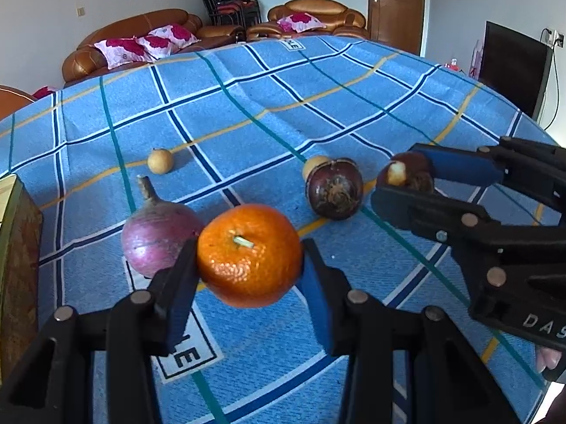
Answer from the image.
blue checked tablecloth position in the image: <257, 107>
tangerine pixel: <249, 255>
